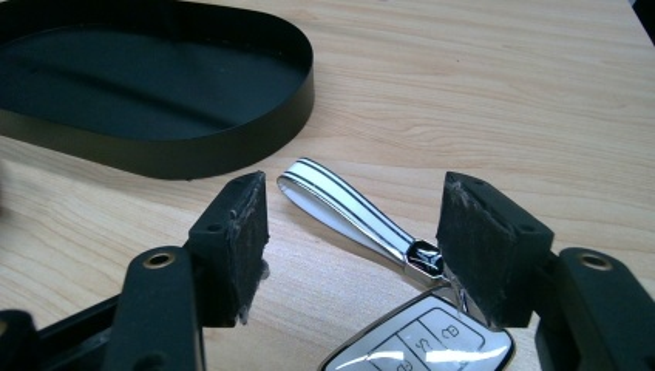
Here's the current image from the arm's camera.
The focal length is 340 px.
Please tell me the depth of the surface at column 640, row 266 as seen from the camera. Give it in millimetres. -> 153 millimeters, roughly.
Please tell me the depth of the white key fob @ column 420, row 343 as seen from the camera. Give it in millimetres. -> 118 millimeters, roughly.
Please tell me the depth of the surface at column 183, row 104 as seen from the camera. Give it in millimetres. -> 234 millimeters, roughly.
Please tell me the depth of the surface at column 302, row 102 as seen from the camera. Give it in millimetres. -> 204 millimeters, roughly.
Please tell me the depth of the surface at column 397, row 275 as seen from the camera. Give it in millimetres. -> 151 millimeters, roughly.
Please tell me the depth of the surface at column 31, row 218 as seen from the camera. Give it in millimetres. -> 174 millimeters, roughly.
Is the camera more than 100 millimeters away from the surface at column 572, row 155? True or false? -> True
